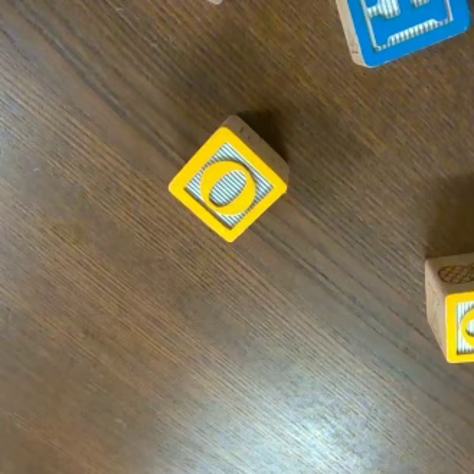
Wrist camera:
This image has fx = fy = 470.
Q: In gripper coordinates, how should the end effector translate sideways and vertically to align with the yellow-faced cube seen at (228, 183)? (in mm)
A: 2 mm to the right / 24 mm up.
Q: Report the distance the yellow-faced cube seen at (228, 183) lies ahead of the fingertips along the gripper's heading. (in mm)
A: Approx. 83 mm.
